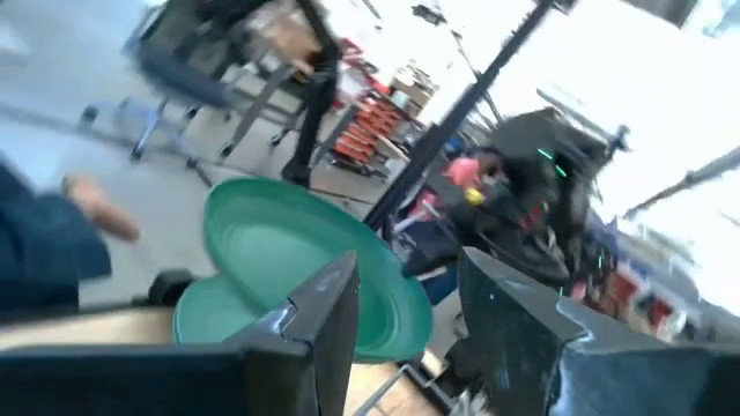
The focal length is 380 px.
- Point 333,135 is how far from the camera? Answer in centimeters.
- roughly 393.9 centimeters
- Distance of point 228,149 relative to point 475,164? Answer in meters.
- roughly 3.272 meters
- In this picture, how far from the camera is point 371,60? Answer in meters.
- roughly 3.714 meters
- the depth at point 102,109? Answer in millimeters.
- roughly 2616 millimeters
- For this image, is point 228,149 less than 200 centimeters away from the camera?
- no
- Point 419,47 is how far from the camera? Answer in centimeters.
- roughly 371.3 centimeters
